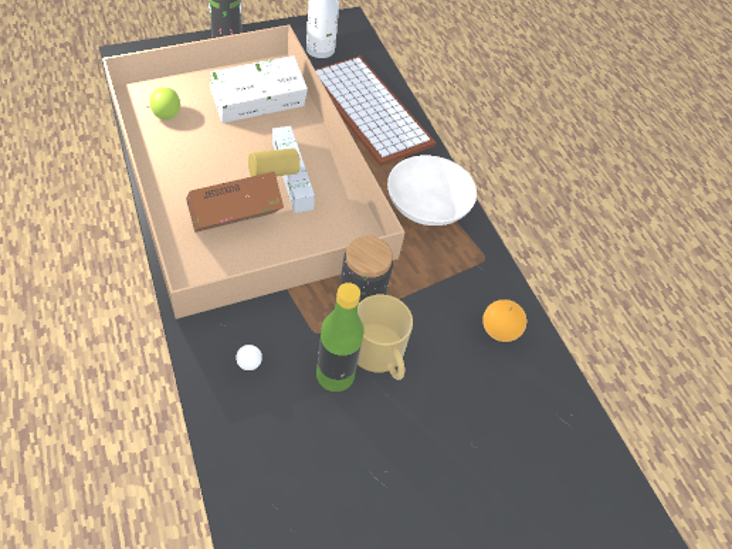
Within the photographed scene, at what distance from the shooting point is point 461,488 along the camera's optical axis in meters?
1.035

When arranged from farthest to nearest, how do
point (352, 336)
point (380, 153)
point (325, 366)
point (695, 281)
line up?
point (695, 281)
point (380, 153)
point (325, 366)
point (352, 336)

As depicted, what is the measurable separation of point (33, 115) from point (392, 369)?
172.1 centimetres

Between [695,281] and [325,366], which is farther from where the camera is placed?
[695,281]

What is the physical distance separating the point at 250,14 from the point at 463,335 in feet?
6.293

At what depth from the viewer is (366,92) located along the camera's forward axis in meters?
1.484

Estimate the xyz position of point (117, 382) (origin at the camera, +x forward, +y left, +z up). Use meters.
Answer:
(1.723, 0.619, -0.269)

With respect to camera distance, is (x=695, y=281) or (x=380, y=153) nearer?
(x=380, y=153)

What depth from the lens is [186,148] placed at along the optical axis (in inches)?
53.39

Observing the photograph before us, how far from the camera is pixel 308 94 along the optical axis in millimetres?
1484

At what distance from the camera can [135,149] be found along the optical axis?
4.395 ft

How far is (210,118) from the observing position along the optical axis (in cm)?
141.1

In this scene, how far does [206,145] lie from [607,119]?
64.00 inches

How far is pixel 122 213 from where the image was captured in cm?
202.9

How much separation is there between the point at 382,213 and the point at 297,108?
0.348 metres

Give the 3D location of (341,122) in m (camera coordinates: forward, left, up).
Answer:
(1.343, 0.048, 0.290)

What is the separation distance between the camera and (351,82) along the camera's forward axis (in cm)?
149.7
